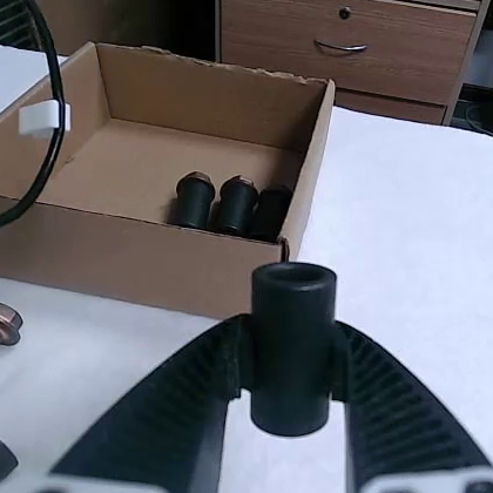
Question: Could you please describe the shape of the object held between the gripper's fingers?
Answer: It is shaped like a cylinder.

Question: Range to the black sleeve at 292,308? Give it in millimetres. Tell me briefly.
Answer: Maybe 119 mm.

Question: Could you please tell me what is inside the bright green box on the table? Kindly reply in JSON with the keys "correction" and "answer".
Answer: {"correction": "The box on the table is brown, not bright green.", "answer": "It holds a few dark cylindrical parts."}

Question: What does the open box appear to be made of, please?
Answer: Cardboard

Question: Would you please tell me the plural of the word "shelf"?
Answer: Shelves

